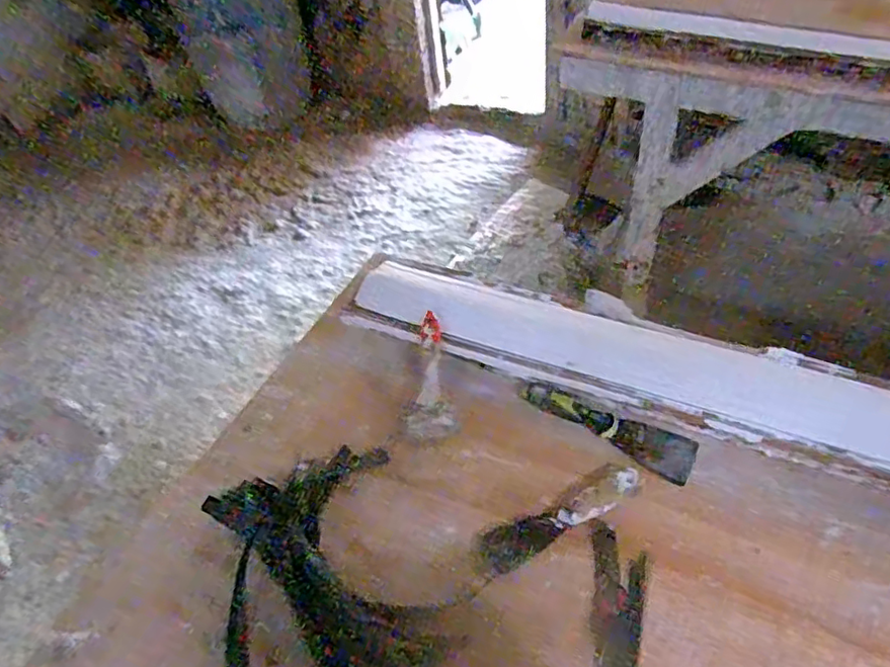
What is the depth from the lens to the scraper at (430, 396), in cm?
69.1
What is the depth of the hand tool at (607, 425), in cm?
66.1
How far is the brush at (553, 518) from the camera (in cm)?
60.2
